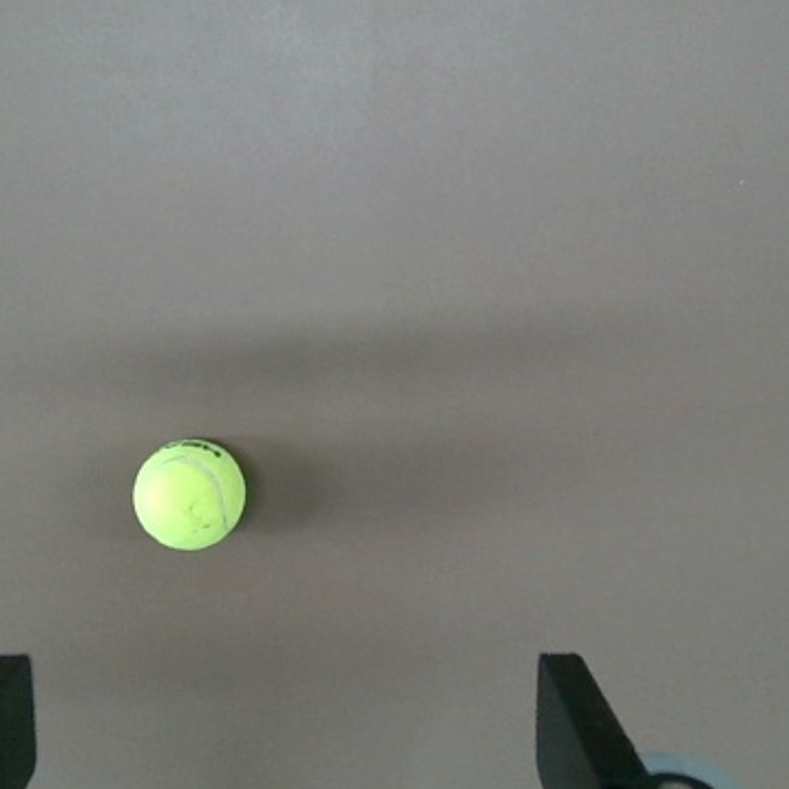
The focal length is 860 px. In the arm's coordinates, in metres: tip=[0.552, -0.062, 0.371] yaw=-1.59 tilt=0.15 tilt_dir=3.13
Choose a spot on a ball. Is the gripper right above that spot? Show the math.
Ball: pixel (186, 498)
Where the gripper would land: (324, 308)
Offset right in the image ≈ -0.078 m
Offset up in the image ≈ -0.095 m
Image right, in the arm's axes = (cos(yaw), sin(yaw)) = (cos(-1.59), sin(-1.59)) = (-0.019, -1.000)
Image up, in the arm's axes = (-sin(yaw), cos(yaw)) = (1.000, -0.019)
Move = offset right × image right + offset up × image up = -0.078 × (-0.019, -1.000) + (-0.095) × (1.000, -0.019) = (-0.094, 0.080) m
Goal = tip + move = (0.552, -0.062) + (-0.094, 0.080) = (0.458, 0.018) m
Length of the move = √((-0.094)² + 0.080²) = 0.123 m
Lined up (within 0.02 m)? 0.123 ≥ 0.02, so no
